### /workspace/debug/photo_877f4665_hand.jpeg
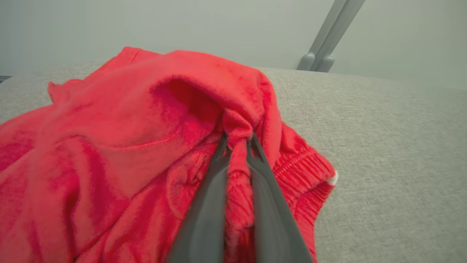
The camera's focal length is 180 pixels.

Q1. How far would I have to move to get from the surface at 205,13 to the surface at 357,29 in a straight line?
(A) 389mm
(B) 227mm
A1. A

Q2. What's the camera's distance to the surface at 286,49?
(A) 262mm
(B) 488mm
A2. B

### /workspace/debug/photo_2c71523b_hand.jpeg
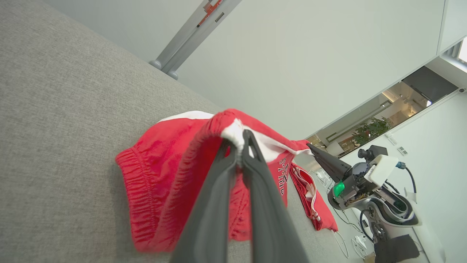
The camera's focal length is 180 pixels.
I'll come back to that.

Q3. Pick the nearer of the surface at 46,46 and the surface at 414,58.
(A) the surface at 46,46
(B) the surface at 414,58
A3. A

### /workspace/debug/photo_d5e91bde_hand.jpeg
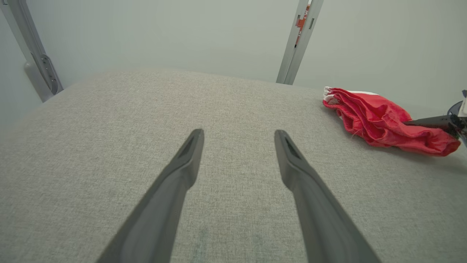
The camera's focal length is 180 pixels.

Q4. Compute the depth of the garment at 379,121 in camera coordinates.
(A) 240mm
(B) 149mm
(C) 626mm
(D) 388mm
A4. A

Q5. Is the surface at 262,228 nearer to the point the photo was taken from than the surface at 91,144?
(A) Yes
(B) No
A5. A

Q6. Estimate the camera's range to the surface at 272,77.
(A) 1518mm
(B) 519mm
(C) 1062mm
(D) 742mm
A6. D

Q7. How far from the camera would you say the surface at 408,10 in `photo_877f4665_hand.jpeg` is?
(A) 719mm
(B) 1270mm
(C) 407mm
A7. C

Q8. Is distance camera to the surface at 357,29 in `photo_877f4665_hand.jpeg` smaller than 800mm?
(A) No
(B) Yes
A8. B

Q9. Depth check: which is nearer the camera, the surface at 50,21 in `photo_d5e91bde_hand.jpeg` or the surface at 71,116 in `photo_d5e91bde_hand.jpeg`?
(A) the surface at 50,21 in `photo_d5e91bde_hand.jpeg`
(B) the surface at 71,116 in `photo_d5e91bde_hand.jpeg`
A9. B

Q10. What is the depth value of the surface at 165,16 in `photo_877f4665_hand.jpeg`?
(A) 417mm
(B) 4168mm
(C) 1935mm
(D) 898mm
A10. A

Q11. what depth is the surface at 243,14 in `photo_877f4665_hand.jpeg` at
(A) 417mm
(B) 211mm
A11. A

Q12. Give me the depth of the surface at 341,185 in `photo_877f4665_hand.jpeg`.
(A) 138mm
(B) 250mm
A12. A

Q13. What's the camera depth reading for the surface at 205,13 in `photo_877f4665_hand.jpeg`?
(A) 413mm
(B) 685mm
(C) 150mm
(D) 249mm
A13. A

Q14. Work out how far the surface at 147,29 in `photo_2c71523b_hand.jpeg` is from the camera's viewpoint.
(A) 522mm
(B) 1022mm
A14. A

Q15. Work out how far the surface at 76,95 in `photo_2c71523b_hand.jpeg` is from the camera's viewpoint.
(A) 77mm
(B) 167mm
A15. B

